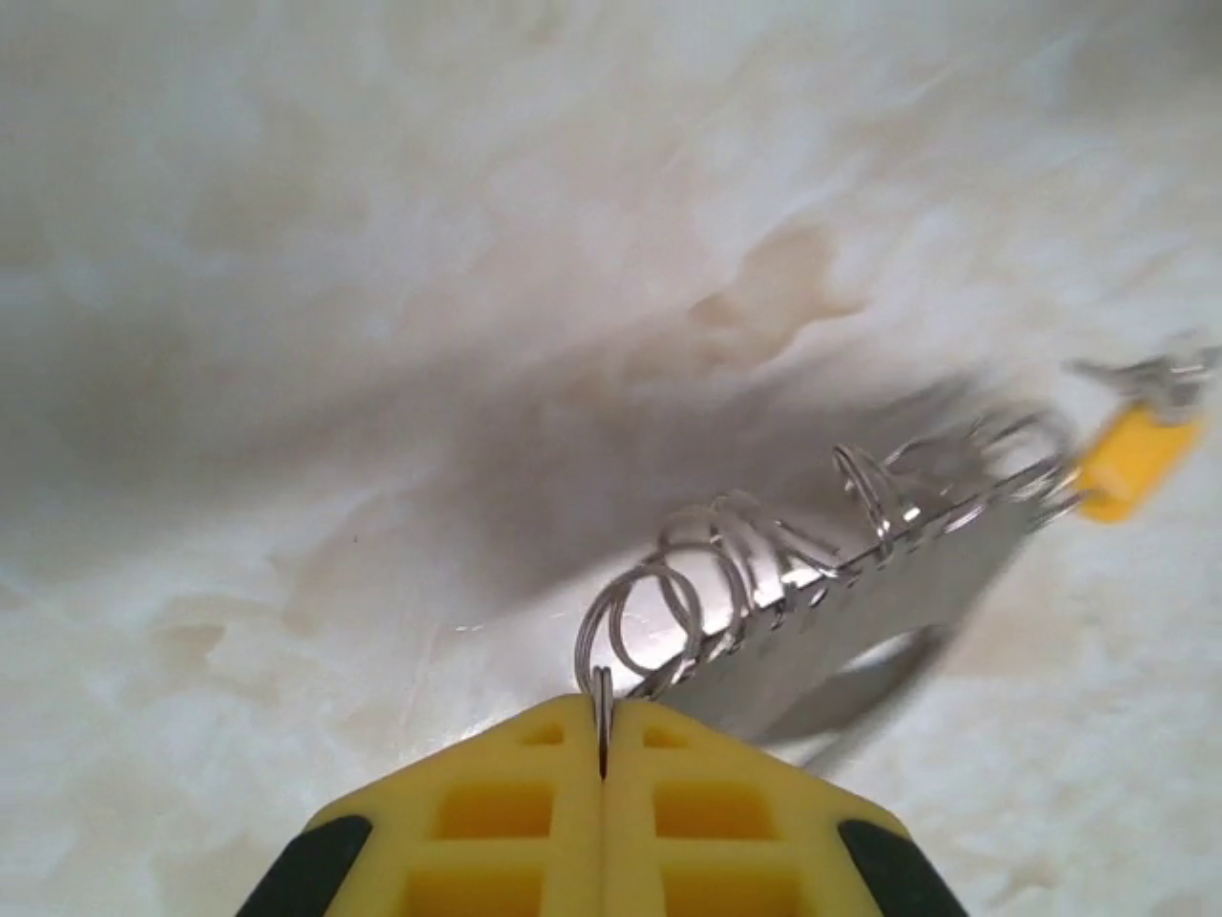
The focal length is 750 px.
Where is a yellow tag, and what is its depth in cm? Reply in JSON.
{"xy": [1138, 449], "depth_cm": 21.1}
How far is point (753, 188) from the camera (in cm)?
17.4
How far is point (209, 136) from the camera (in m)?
0.143
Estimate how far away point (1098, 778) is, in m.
0.227
